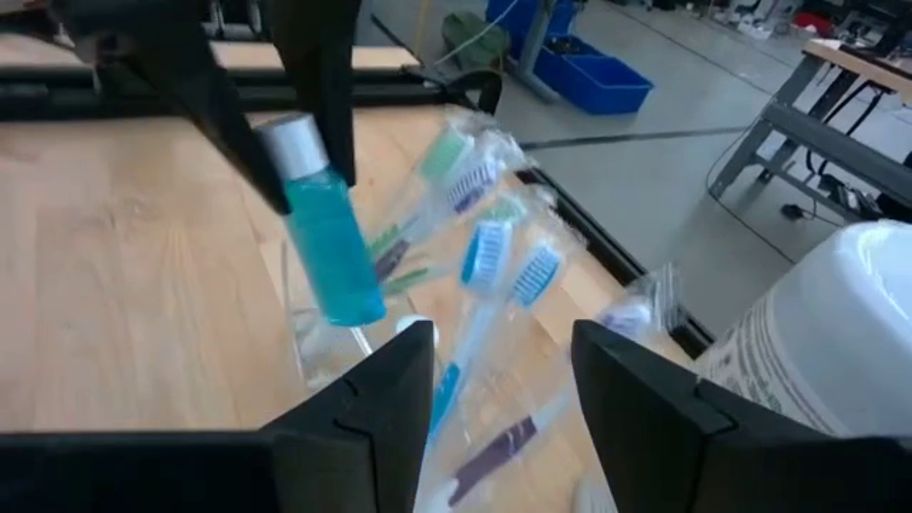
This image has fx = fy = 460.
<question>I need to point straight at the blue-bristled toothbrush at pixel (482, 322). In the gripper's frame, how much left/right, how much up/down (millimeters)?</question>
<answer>It's 1 mm right and 47 mm down in the gripper's frame.</answer>
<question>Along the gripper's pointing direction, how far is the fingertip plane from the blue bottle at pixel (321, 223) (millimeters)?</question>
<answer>It's 74 mm.</answer>
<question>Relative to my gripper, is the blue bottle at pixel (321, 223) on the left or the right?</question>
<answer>Confirmed: left.</answer>
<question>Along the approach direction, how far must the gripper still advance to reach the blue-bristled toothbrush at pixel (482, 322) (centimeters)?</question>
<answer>9.3 cm along the approach axis.</answer>
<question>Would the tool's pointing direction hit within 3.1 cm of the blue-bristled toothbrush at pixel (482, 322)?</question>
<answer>No</answer>
